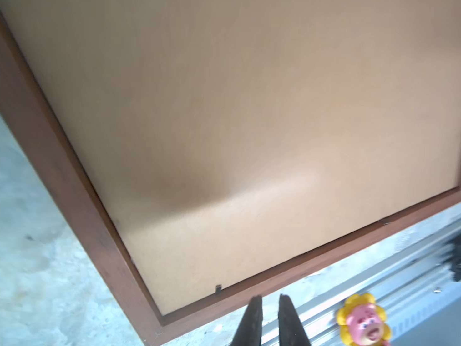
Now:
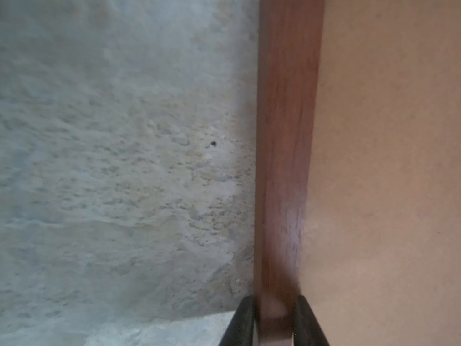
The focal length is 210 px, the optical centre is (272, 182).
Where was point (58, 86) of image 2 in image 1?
out of view
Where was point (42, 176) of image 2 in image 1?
out of view
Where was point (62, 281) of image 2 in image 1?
out of view
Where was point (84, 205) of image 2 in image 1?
out of view
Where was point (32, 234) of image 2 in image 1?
out of view
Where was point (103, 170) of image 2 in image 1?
out of view
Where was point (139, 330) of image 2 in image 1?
out of view
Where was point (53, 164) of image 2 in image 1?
out of view
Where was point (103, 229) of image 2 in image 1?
out of view
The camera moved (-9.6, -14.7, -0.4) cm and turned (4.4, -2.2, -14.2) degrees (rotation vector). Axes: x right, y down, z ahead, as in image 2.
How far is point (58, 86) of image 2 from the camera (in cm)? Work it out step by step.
Same point in image 1: out of view, so can't triangulate
Depth by eye ≈ 5.8 cm
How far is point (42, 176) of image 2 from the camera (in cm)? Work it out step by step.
Same point in image 1: out of view, so can't triangulate
Depth by eye ≈ 6.3 cm
